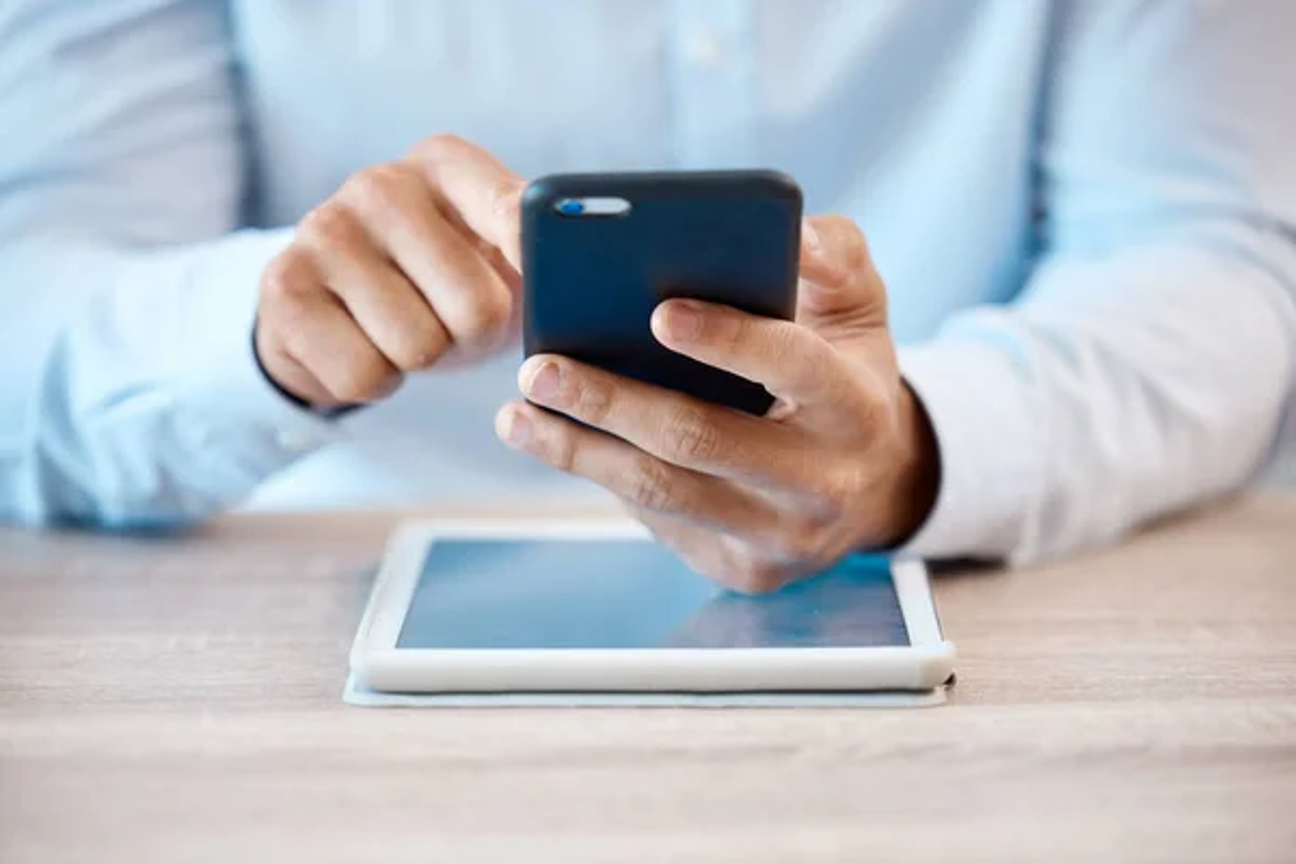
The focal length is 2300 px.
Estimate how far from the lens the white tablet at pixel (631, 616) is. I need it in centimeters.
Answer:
65.2 cm
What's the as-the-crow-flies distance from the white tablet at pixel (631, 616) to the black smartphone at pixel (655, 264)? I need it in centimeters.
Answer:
10.8 cm
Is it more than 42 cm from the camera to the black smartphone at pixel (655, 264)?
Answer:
yes
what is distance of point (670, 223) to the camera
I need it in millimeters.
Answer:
594 mm
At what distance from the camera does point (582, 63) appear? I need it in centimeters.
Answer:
87.6 cm
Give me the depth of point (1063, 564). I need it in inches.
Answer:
28.4 in
